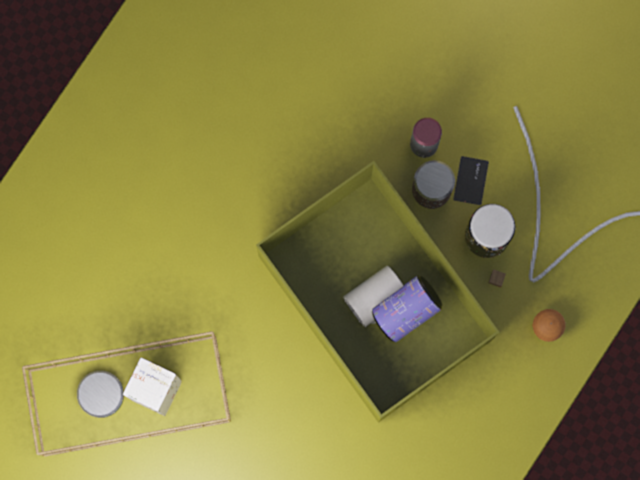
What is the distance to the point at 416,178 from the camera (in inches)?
157.05

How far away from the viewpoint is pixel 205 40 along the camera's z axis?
13.568 ft

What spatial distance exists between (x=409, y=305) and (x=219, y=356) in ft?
1.270

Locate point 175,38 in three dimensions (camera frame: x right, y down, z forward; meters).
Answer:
(-0.272, -0.380, 4.136)

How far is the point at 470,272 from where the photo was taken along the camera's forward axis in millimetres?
4077

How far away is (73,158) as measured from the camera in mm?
4106

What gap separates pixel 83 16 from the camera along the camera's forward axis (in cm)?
498.4

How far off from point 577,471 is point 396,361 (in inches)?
37.27

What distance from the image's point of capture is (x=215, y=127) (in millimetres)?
4113

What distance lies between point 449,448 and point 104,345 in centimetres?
66.4

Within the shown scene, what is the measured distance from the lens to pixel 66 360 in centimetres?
396.5

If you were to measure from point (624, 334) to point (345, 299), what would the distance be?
1.078 metres

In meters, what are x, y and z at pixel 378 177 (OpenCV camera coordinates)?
(0.106, -0.114, 3.991)

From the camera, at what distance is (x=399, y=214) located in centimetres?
406.1
